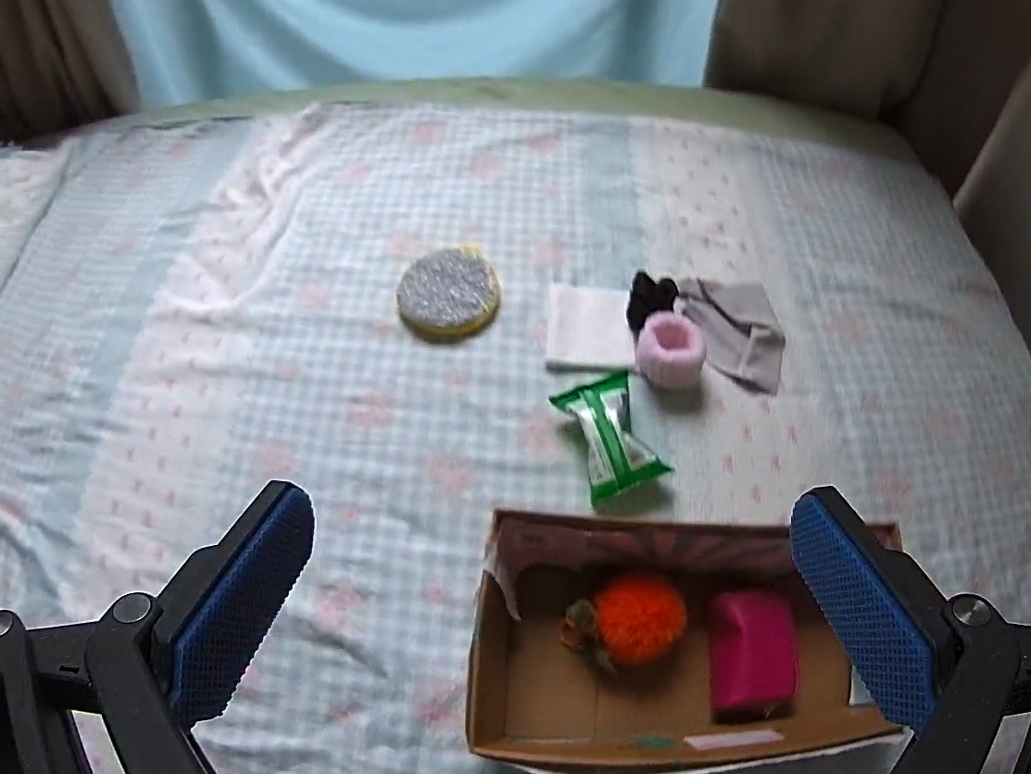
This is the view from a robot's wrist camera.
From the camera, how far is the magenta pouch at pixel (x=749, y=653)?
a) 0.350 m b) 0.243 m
a) 0.350 m
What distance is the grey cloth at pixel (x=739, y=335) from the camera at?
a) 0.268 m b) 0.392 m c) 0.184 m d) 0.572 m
d) 0.572 m
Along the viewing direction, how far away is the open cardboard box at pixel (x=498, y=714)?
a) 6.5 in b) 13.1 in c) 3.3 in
b) 13.1 in
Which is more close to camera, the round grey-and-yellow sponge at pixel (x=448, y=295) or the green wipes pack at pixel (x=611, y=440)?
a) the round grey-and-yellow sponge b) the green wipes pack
b) the green wipes pack
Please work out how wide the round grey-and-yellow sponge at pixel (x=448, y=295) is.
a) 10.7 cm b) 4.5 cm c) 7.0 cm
a) 10.7 cm
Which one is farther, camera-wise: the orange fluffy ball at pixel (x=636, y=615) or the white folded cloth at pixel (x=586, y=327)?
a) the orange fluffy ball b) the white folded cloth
b) the white folded cloth
